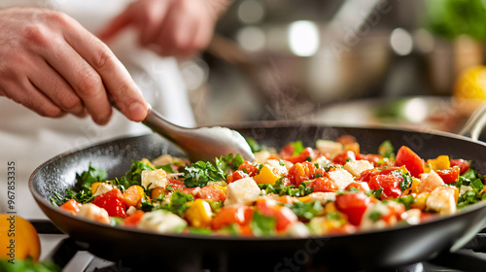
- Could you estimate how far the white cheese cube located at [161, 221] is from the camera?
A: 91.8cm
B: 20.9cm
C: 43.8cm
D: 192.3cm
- C
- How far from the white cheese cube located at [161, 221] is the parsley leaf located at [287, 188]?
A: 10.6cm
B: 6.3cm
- A
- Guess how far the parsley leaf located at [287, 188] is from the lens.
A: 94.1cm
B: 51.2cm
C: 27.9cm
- B
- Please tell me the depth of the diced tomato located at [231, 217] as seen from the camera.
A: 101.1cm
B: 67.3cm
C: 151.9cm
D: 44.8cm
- D
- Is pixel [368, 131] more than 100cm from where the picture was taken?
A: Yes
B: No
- B
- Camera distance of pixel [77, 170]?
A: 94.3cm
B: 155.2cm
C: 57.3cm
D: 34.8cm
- C
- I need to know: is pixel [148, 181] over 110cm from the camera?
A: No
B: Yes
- A
